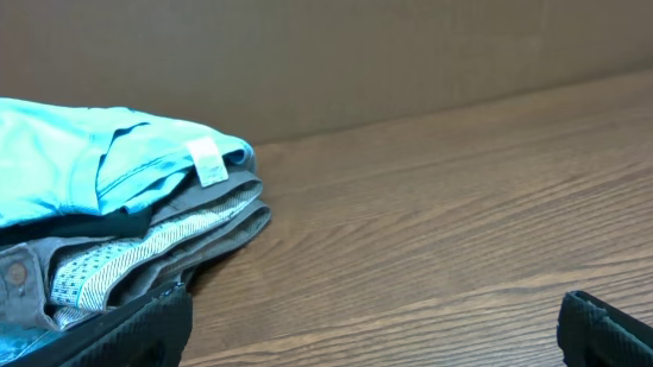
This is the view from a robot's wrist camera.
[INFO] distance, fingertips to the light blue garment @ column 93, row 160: 0.315 m
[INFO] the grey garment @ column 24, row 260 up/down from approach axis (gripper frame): down: 0.098 m
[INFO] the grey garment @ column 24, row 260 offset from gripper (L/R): left: 0.239 m
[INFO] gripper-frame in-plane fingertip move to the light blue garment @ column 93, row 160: left: 0.229 m; down: 0.058 m
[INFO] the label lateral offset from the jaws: left: 0.170 m
